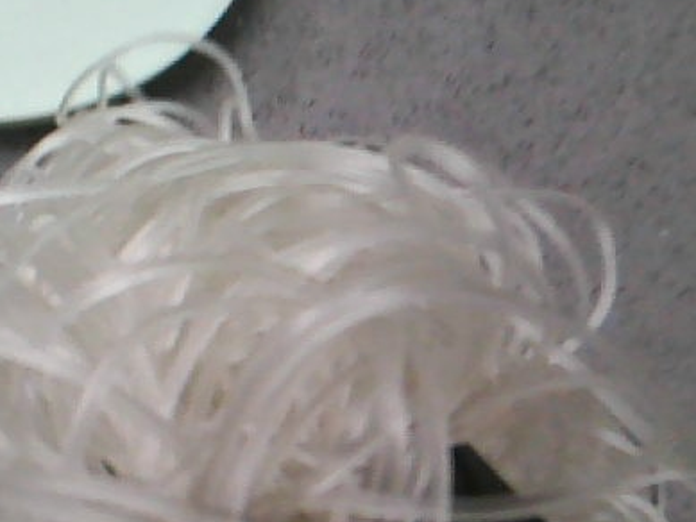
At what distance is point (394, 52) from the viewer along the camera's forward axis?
0.32 metres

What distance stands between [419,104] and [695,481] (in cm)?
15.0

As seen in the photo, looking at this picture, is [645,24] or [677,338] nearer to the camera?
[677,338]

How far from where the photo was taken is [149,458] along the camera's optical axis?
93mm

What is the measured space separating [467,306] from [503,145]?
20.7 cm

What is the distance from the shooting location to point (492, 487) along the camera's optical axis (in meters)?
0.09

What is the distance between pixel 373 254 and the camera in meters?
0.12

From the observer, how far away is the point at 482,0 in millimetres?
334

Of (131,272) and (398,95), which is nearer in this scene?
(131,272)

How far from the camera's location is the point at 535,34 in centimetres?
33.4

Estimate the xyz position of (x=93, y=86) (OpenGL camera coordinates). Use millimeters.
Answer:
(-81, 56, -278)

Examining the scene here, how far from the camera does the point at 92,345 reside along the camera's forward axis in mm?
109

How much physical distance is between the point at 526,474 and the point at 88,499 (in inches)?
2.47

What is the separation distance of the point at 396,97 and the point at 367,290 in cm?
21.1

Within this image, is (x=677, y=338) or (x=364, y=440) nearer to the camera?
(x=364, y=440)

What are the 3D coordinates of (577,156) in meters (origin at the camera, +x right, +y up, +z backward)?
(0.080, 0.037, -0.319)

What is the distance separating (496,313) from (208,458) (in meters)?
0.05

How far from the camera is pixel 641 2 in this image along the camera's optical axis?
1.151 ft

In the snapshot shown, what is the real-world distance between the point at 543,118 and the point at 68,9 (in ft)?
0.55

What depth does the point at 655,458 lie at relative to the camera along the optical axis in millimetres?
279

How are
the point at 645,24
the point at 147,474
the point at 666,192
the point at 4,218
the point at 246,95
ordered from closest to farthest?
1. the point at 147,474
2. the point at 4,218
3. the point at 246,95
4. the point at 666,192
5. the point at 645,24

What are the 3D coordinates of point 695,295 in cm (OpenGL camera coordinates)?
(11.5, -1.2, -30.9)

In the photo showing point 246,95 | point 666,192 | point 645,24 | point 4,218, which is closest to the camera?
point 4,218
